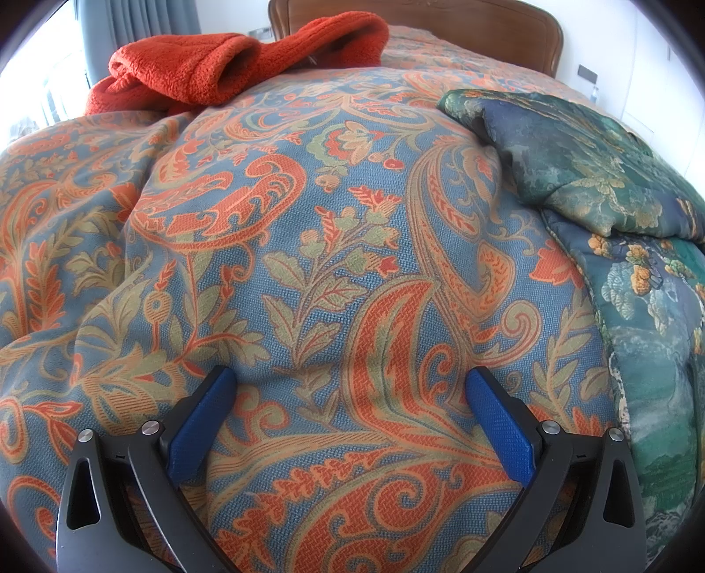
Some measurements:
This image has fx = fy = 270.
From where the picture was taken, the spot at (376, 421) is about 9 centimetres away.
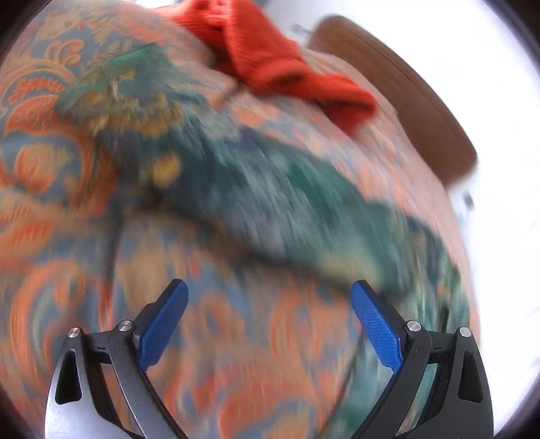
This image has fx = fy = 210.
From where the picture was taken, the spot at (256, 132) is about 21 centimetres away.
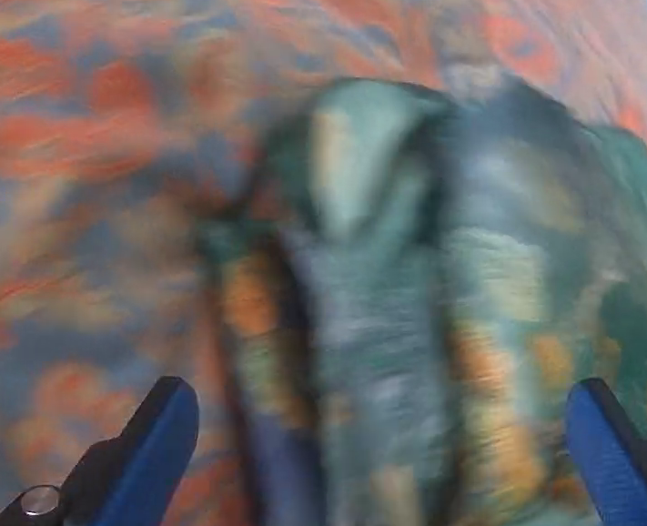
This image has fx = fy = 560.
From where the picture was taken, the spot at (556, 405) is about 17 centimetres away.
